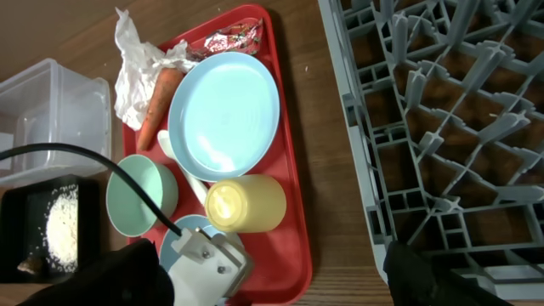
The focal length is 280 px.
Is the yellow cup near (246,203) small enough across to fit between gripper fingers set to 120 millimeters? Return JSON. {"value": true}
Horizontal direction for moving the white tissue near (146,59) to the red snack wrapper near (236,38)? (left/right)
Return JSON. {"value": "right"}
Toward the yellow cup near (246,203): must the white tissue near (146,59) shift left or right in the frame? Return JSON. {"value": "right"}
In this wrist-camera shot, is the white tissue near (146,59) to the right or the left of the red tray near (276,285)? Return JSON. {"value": "left"}
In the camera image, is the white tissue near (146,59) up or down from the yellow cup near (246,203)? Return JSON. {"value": "up"}
